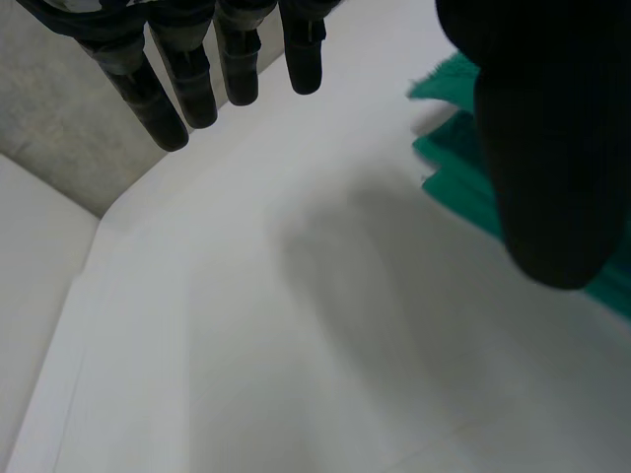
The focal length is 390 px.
Who is nearer to the camera, pixel (370, 265) or pixel (275, 124)? -> Pixel (370, 265) is closest.
Give me the depth of pixel (449, 405). -> About 146 mm from the camera.
What's the 3D distance pixel (164, 427) to pixel (379, 234)? -> It comes to 170 mm.
How far is pixel (274, 142) from me, looking through this camera? -> 383 mm from the camera.
Could you estimate how far pixel (164, 427) is from the camera? -> About 228 mm.
